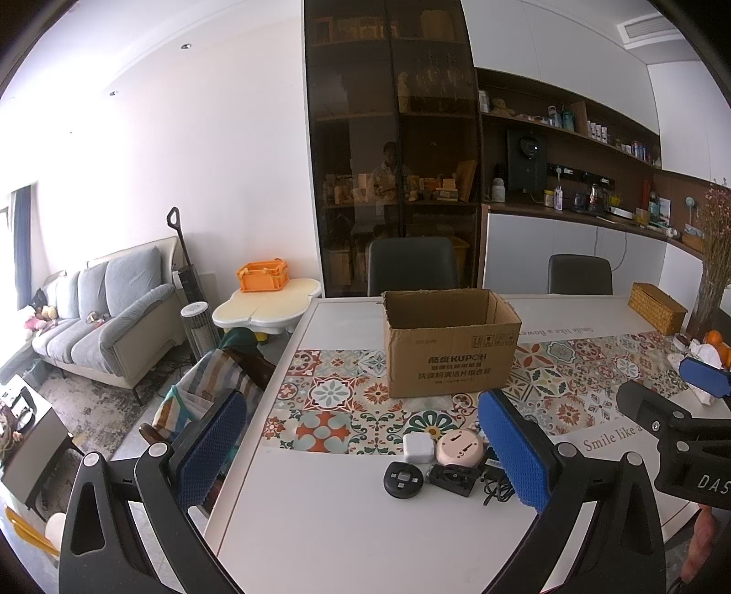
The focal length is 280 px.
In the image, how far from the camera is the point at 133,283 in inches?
64.26

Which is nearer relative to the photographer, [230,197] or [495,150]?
[495,150]

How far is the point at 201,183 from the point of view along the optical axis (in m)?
1.62

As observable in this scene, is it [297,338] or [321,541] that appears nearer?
[321,541]

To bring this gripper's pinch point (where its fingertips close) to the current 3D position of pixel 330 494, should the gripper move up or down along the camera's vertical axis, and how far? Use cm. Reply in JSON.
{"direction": "down", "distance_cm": 22.2}

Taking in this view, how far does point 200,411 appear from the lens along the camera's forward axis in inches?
16.94

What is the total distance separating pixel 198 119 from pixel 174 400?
201.1 centimetres

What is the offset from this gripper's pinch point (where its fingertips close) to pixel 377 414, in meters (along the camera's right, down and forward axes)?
(0.026, 0.147, 0.337)

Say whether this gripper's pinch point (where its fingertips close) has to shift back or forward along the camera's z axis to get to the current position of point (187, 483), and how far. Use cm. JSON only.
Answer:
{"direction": "back", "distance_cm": 7.2}

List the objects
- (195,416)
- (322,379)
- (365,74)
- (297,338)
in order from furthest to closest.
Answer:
(365,74)
(297,338)
(322,379)
(195,416)

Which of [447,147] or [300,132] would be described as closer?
[447,147]

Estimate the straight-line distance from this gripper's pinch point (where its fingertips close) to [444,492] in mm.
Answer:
309

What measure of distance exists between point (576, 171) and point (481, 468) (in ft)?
6.42

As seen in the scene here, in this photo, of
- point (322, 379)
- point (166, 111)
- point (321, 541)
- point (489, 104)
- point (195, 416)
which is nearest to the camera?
point (321, 541)

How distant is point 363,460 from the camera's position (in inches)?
15.05

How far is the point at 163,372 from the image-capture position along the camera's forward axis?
1693 millimetres

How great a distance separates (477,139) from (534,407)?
124.7 centimetres

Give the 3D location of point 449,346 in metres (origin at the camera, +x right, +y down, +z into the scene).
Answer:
(0.140, 0.058, 0.436)

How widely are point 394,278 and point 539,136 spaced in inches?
52.60

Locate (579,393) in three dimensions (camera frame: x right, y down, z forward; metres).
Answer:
(0.448, 0.171, 0.436)

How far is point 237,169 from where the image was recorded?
1.58 m

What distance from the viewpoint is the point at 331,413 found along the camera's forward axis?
47.6cm

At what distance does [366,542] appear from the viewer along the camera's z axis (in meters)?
0.26

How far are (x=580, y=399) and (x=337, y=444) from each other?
1.568ft

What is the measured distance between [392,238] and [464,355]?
0.81 meters

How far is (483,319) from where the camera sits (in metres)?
0.56

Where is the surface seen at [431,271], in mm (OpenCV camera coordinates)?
(290, -166, 1160)
